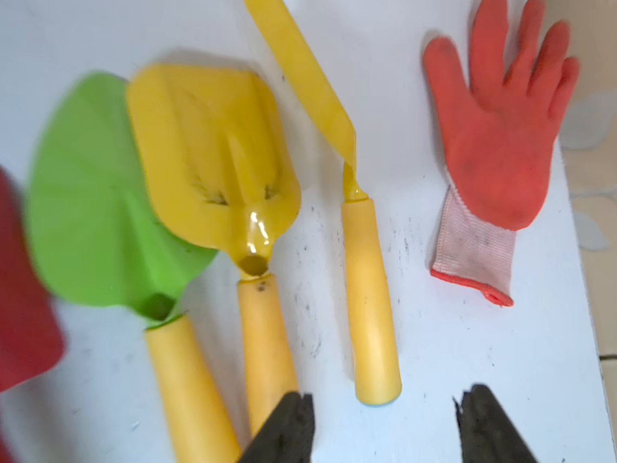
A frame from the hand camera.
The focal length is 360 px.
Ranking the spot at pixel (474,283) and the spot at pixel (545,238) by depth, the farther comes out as the spot at pixel (545,238).
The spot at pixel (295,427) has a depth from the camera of 8.5 centimetres.
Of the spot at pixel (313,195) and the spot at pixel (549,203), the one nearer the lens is the spot at pixel (313,195).
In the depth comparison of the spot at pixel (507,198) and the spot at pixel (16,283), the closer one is the spot at pixel (16,283).
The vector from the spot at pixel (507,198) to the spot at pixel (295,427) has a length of 22.2 centimetres.
